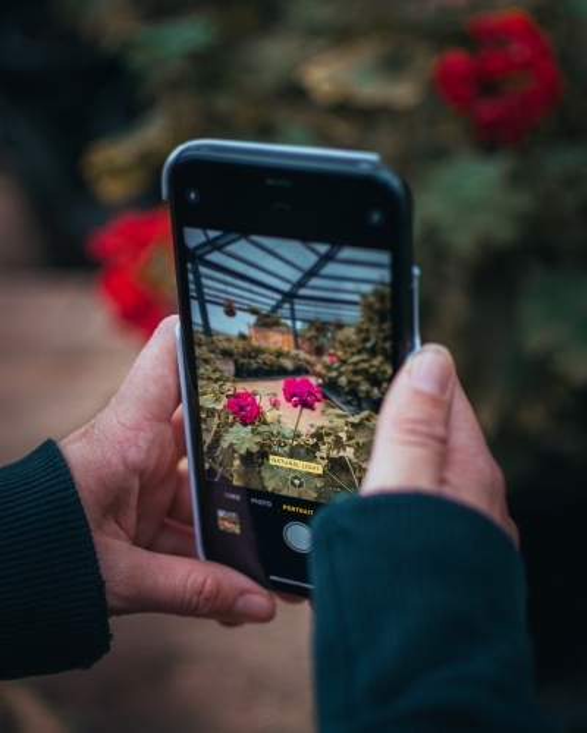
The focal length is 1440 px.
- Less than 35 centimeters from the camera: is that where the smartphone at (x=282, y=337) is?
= Nope.
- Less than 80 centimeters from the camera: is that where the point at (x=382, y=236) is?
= Yep.
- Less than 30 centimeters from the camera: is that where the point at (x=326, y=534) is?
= Nope.
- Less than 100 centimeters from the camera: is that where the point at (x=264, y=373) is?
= Yep.
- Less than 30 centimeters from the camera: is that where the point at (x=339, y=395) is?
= Nope.
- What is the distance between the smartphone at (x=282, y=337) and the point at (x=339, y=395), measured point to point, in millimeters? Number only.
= 27
